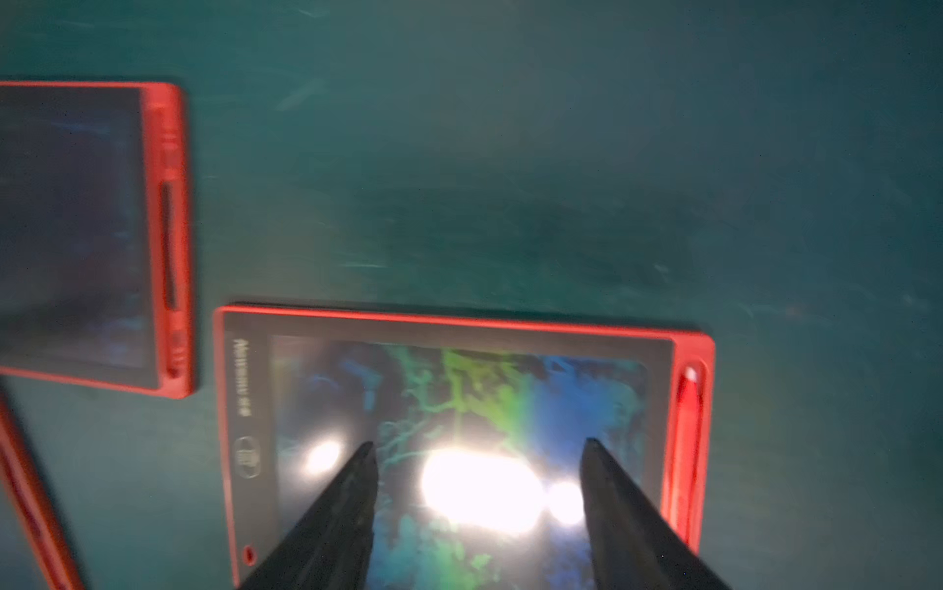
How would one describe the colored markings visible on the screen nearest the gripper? Irregular green and blue patches and lines
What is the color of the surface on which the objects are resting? Dark green
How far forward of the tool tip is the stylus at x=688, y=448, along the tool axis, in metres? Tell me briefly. It's 0.033 meters.
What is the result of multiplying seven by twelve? Eighty-four
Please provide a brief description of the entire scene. Two red-framed drawing tablets with dark screens lie on a dark green surface, one of them partly out of view at the left. The nearer tablet displays colorful markings and bright reflections of light, and two dark gripper fingers extend over it. A slender red object is also partly visible at the lower left.
